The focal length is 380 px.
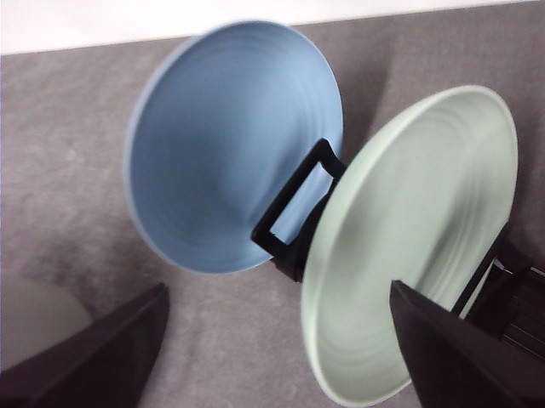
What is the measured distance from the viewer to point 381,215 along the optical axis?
227mm

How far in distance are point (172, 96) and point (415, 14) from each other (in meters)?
0.328

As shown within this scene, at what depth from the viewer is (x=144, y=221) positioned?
0.263m

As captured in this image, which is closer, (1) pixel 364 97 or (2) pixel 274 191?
(2) pixel 274 191

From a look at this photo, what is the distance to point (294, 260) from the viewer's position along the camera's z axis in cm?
34.7

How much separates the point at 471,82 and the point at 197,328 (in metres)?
0.366

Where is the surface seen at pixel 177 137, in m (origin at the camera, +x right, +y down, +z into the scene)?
(-0.073, -0.047, 0.275)

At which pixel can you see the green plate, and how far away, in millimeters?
[418,246], 271 millimeters

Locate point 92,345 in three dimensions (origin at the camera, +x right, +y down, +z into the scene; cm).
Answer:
(-4.1, 3.1, 8.5)

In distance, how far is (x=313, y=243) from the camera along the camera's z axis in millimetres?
184

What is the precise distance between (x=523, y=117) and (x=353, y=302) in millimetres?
262

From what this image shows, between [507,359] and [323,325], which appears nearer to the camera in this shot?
[507,359]

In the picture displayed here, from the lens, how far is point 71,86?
609 mm

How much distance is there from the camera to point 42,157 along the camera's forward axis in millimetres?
562

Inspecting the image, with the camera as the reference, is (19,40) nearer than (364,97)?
No

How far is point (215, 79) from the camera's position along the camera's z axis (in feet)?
0.916

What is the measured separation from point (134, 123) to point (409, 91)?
0.289 meters

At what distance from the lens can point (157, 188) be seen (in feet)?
0.886
